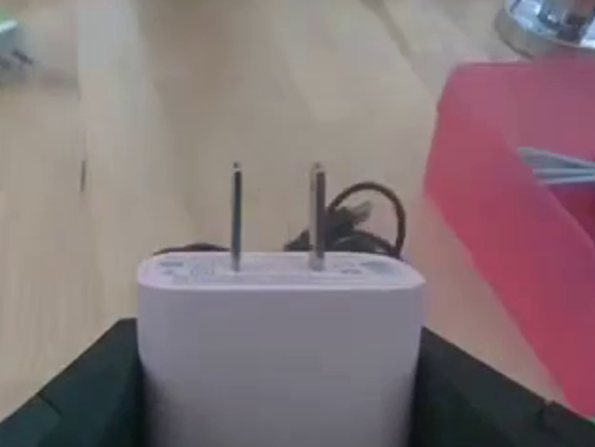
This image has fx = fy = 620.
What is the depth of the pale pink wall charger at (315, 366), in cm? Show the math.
Real span ≈ 3.9 cm
Edges: (144, 366), (414, 366)
Span in the image = 414 - 144 = 270 px
Distance = focal length × real span / span in the image = 620 × 3.9 / 270 = 9.0 cm
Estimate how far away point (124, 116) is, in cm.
37.0
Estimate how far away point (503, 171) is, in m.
0.284
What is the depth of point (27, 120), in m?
0.357
